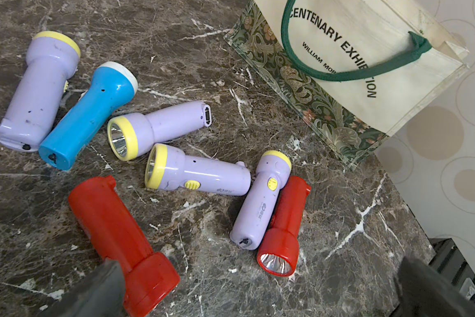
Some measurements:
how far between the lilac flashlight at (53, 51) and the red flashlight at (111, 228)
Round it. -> About 0.18 m.
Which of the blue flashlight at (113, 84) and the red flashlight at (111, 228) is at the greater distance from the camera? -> The blue flashlight.
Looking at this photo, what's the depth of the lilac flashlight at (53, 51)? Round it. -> About 0.29 m.
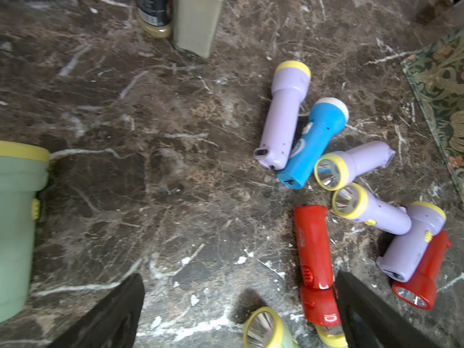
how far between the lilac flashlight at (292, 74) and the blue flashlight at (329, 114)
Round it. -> About 0.06 m.
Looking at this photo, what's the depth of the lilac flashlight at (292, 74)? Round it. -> About 0.23 m.
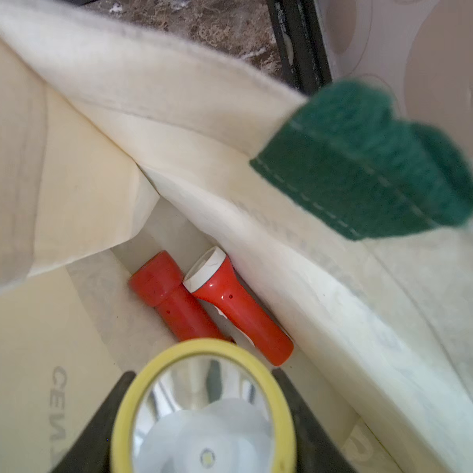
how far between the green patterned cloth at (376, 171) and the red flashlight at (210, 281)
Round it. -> About 0.19 m.
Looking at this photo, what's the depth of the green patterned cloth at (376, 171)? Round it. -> About 0.05 m.
